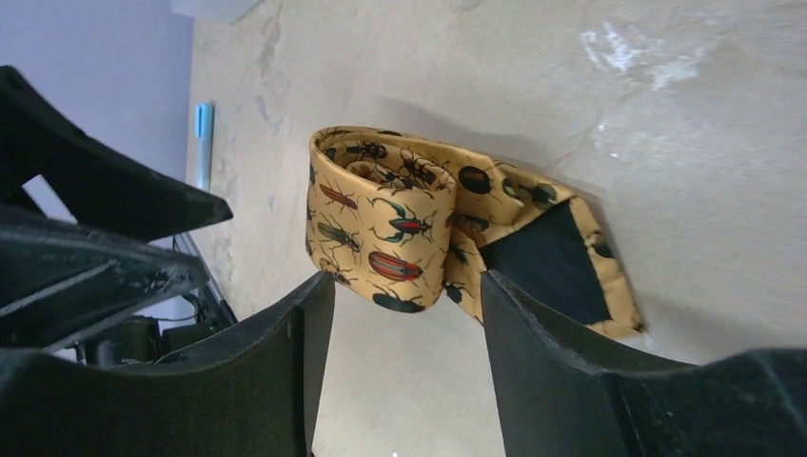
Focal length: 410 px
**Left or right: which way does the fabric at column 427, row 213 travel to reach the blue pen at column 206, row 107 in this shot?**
left

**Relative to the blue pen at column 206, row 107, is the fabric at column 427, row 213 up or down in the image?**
down

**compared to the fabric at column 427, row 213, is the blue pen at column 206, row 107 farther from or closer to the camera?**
farther

